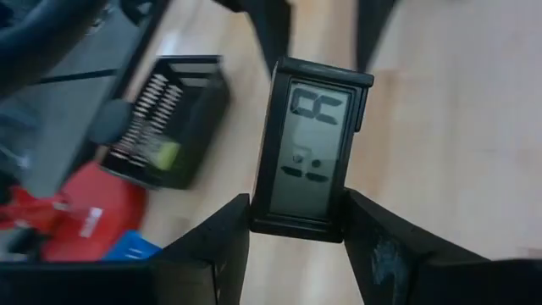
Now find how far the spot at (99, 67) is from the spot at (210, 109). (Unit: mm) Answer: 2738 mm
Estimate how far the spot at (69, 152) lies from the spot at (91, 240) in the physical scene. (Unit: mm) Answer: 2290 mm
i need the depth for the spot at (91, 240)
(Unit: mm) Answer: 299 mm
The spot at (210, 109) is how far from the camera in mm? Answer: 299 mm
I need the actual distance from the spot at (57, 169) to the spot at (199, 219), not the on-screen one. (Unit: mm) Answer: 2390 mm
How far back from the lens is the spot at (69, 152) in mm? Answer: 2116 mm
Tell me the distance from the viewpoint to the spot at (334, 74). (Unit: mm) Answer: 96 mm
I'm checking: the spot at (99, 67) further than 6000 mm from the camera? (Y/N) Answer: N
